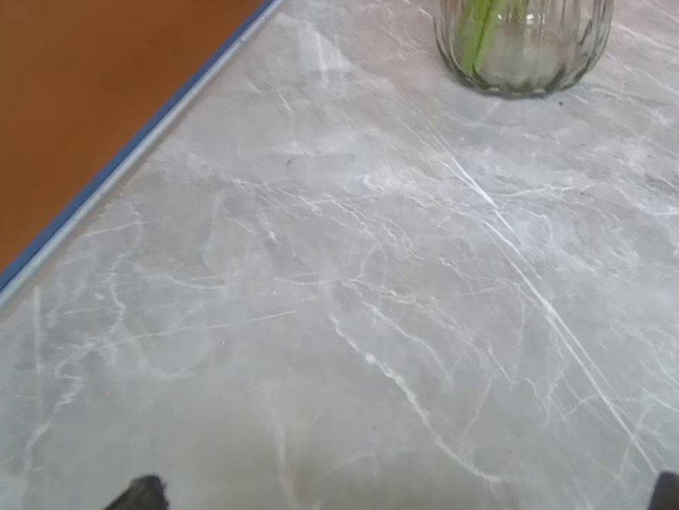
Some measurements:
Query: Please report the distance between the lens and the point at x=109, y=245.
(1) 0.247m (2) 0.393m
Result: 1
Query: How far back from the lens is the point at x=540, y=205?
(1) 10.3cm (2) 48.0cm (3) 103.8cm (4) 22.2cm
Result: 4
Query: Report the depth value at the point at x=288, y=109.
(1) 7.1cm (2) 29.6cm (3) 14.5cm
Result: 2
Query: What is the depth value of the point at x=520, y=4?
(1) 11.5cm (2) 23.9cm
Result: 2
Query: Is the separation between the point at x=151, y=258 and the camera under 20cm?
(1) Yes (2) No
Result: 2
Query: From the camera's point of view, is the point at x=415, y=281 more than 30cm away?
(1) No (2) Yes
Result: 1
